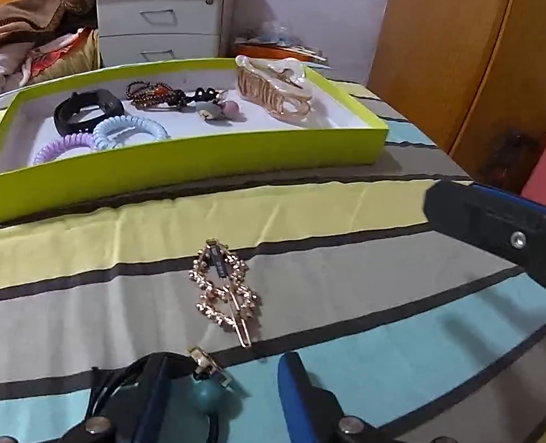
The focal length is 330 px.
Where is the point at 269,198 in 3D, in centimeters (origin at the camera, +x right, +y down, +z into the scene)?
(-0.2, -1.4, 19.9)

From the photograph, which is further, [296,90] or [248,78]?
[248,78]

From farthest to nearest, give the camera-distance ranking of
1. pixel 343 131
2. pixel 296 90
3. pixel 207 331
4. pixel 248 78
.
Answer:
pixel 248 78 → pixel 296 90 → pixel 343 131 → pixel 207 331

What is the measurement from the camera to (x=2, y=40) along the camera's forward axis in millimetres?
541

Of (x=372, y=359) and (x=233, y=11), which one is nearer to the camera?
(x=372, y=359)

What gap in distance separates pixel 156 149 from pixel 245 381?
4.93 inches

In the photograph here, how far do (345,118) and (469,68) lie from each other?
59.6 centimetres

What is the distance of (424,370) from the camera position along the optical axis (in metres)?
0.135

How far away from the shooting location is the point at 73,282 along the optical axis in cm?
13.2

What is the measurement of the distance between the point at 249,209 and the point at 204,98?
11.7 cm

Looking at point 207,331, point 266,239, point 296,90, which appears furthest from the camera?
point 296,90

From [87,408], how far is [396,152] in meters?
0.296

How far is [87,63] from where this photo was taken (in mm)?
835

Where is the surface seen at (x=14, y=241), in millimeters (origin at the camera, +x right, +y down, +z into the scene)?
(-139, 6, 141)

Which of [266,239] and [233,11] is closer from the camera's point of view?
[266,239]

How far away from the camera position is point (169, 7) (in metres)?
0.801

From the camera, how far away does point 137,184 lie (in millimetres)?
179

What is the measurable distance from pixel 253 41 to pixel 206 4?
39.7 centimetres

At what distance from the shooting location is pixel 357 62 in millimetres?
1358

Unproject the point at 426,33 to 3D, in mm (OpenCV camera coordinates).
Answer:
(482, -587, 819)

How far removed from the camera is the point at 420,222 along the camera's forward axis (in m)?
0.216

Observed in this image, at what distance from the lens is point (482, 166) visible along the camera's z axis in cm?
73.8

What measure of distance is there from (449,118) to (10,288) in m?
0.877
